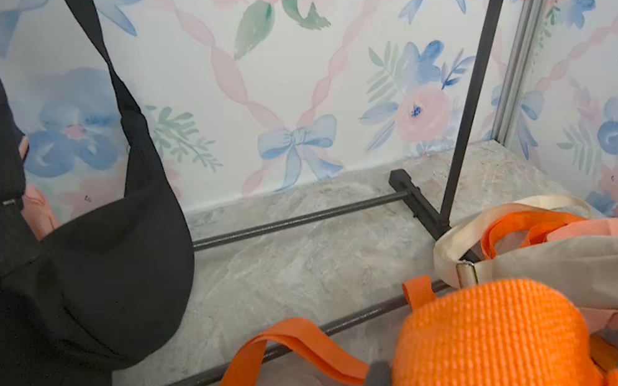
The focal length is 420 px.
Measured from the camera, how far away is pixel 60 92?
22.17 inches

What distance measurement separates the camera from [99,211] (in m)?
0.457

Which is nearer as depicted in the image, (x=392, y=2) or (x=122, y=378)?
(x=122, y=378)

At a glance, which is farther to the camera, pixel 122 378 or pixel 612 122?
pixel 612 122

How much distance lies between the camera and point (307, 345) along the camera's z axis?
0.442 metres

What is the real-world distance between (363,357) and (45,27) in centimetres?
49.9

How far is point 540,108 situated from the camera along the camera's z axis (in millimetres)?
834

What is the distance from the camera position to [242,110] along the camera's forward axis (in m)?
0.666

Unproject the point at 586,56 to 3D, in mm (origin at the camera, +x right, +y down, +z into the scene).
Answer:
(542, -248, 704)

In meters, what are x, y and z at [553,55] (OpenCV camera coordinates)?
(0.513, -0.269, 0.772)

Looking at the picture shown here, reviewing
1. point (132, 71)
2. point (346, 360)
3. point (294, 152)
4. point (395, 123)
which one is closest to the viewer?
point (346, 360)

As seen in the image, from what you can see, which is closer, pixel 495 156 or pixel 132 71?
pixel 132 71

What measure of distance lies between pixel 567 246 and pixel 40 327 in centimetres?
44.6

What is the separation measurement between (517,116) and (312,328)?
715mm

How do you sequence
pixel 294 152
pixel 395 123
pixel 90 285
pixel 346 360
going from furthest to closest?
pixel 395 123, pixel 294 152, pixel 346 360, pixel 90 285

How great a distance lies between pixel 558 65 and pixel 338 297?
0.640 metres

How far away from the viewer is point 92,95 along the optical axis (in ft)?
1.900

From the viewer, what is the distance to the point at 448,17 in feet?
2.369

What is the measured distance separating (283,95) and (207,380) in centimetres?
38.6

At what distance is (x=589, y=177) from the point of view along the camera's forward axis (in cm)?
76.3

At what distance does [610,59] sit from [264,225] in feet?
2.214

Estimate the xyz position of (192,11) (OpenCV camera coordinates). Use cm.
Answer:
(-14.7, -22.5, 56.6)

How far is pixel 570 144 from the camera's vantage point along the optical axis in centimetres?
78.6
